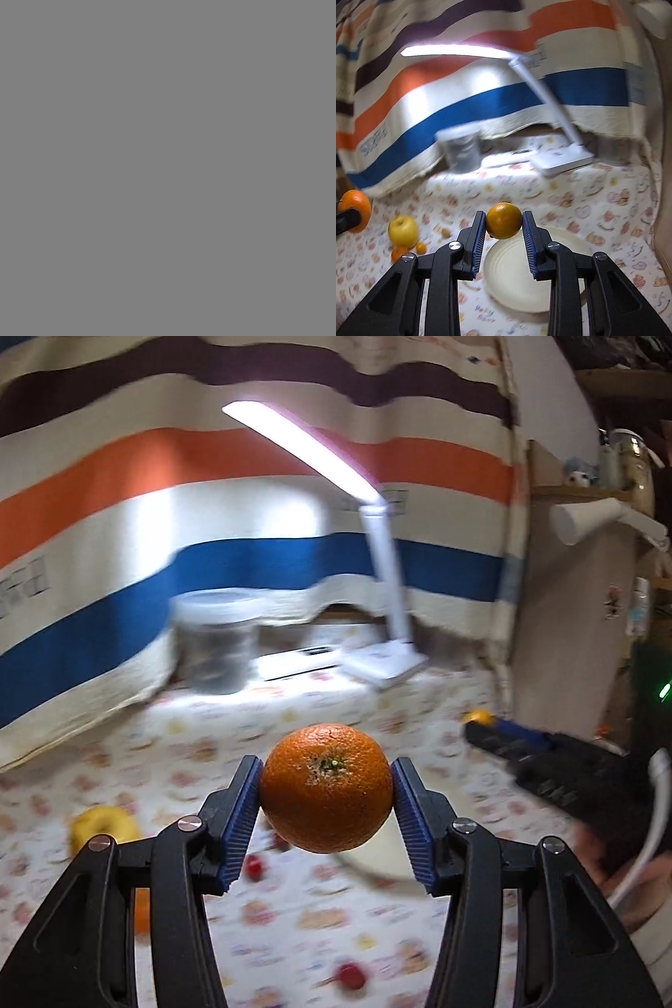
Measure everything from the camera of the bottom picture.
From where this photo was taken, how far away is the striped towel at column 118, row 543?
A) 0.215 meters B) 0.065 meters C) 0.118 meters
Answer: A) 0.215 meters
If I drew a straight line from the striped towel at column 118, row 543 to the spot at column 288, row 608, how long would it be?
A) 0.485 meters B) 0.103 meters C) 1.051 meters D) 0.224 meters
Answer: D) 0.224 meters
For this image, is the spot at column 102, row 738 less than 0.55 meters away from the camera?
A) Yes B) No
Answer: A) Yes
